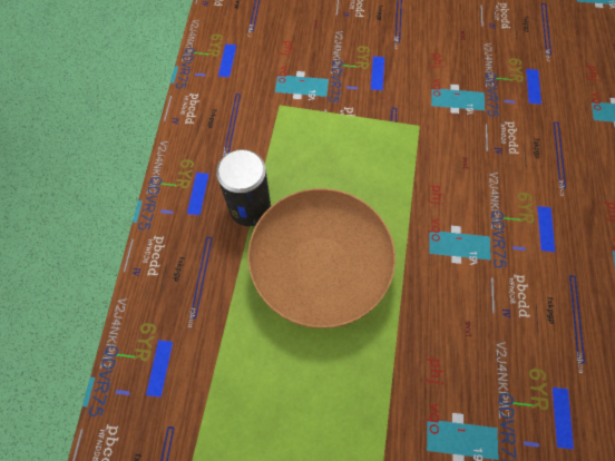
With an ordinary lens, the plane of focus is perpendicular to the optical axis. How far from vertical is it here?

67°

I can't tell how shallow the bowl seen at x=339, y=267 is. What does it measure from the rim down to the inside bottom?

0.058 m

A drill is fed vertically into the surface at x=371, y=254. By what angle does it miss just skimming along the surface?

56°

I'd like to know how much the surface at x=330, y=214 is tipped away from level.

36°

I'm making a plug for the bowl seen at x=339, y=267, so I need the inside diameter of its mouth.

0.197 m

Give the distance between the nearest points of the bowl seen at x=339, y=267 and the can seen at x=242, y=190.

0.012 m

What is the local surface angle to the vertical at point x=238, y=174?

90°

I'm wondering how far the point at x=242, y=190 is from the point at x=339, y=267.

0.189 m

